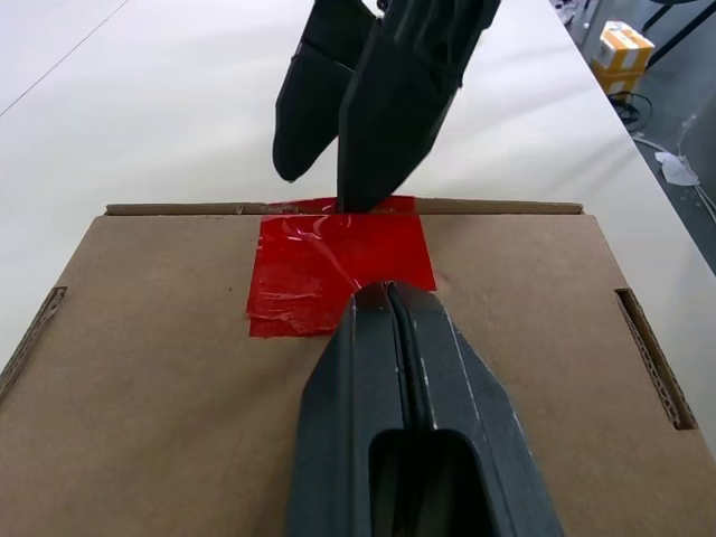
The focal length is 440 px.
In this image, the depth of the point at (271,468) is roughly 8.0 centimeters.
A string stretched from the point at (219,450) to the point at (507,311) would measure 7.0 centimeters.
From the point at (454,69) to the point at (677,480) it is 9.6 centimeters.
